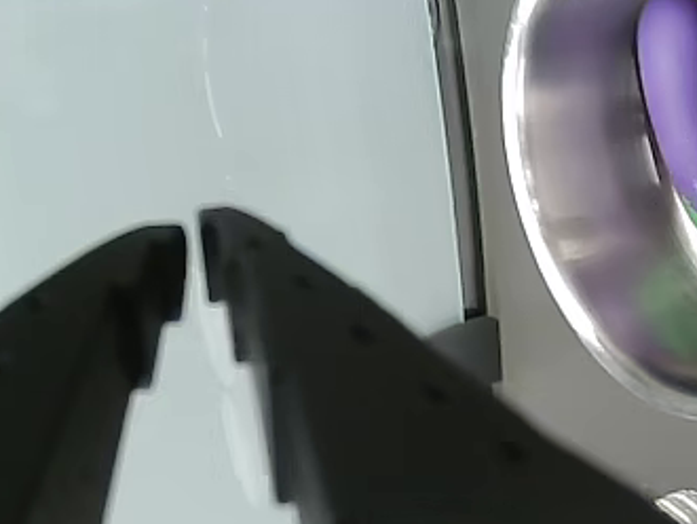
> From the camera, how far is the surface at (x=622, y=182) in cm? Leave out the unit.
45.7
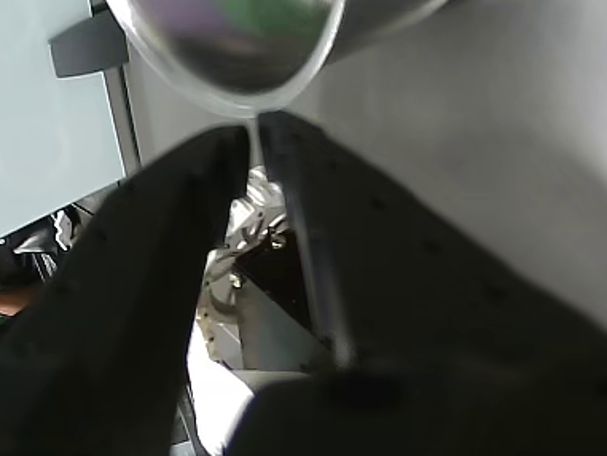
> From the camera, how far is the surface at (x=540, y=241) in cm? Leave out the unit.
31.3
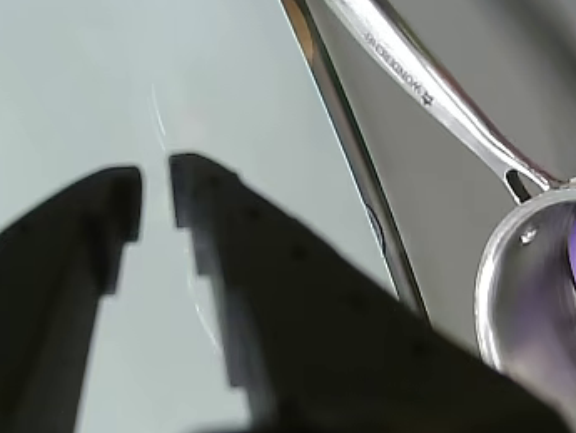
> From the camera, how far is the surface at (x=102, y=102) in cm? Leave out the unit.
55.8
